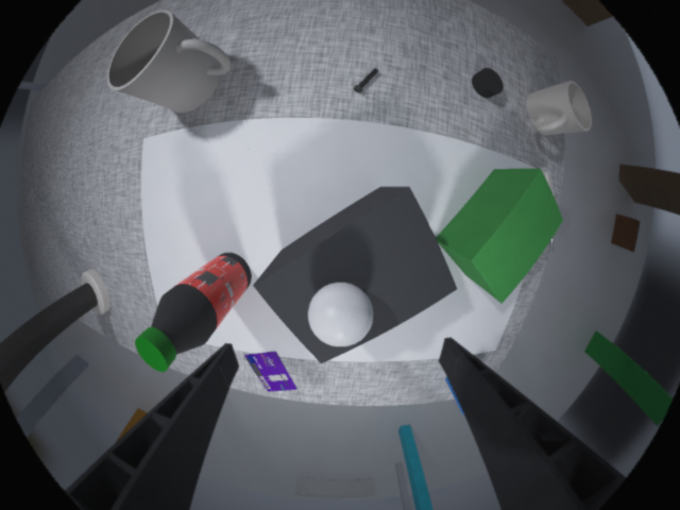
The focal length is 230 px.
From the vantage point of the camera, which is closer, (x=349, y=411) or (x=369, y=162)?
(x=369, y=162)

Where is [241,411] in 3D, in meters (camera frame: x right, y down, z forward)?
(-0.680, 1.085, 1.196)

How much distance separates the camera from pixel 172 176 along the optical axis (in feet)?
0.690

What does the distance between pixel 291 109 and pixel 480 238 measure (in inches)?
8.74

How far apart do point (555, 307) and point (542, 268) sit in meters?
1.431

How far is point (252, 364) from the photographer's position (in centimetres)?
29.1

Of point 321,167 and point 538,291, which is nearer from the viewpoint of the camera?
point 321,167

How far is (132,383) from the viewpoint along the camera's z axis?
3.926ft

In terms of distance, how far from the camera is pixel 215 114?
0.632 feet

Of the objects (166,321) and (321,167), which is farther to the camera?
(321,167)

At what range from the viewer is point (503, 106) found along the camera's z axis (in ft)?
0.626

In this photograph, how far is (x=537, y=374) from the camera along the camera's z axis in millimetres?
1239

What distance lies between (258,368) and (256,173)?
0.268 m

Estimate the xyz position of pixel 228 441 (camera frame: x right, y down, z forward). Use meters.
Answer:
(-1.009, 1.694, 1.375)

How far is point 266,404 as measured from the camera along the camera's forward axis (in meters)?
1.157

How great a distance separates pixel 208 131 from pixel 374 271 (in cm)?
23.3

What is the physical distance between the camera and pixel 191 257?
0.791 feet
